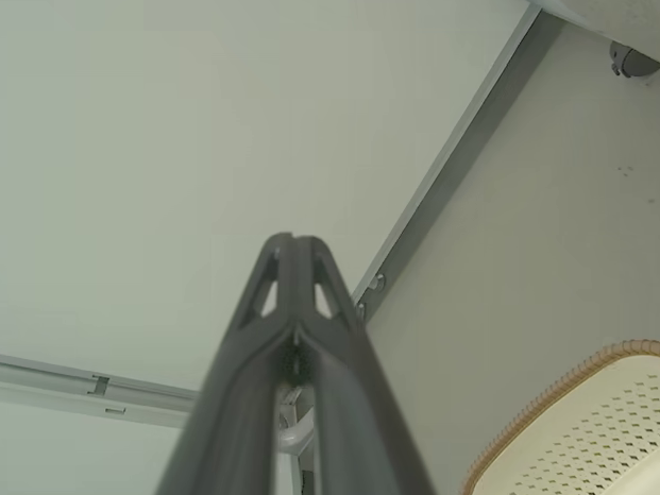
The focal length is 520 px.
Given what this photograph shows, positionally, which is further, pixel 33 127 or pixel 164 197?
pixel 164 197

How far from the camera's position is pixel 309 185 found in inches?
36.06

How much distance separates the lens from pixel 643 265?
0.619 meters

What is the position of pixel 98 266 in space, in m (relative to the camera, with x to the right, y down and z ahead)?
(-0.440, 0.036, 0.947)

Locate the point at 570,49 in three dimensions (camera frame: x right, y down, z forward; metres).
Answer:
(0.368, -0.304, 0.819)

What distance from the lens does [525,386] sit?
0.723 meters

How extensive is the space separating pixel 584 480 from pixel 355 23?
65.4 centimetres

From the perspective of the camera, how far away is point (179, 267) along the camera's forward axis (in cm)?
98.0

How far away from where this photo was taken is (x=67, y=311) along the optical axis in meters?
1.000

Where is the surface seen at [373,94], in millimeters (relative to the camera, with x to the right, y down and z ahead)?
(70, -246, 835)

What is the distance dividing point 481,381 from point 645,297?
274 millimetres

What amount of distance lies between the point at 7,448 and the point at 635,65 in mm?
1148

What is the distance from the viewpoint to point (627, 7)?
0.340m

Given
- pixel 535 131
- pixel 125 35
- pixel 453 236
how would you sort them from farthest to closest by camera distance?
1. pixel 453 236
2. pixel 535 131
3. pixel 125 35

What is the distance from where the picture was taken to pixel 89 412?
1.005 meters

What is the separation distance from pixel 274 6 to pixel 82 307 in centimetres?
68.2

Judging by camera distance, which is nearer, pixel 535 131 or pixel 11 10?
pixel 11 10

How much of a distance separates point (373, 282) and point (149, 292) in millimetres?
480

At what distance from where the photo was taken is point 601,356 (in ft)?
1.439

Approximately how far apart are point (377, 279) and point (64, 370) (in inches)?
28.61

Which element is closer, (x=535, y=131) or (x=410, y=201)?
(x=535, y=131)

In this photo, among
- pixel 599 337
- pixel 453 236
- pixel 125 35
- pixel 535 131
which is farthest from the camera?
pixel 453 236

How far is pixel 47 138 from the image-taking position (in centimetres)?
78.6
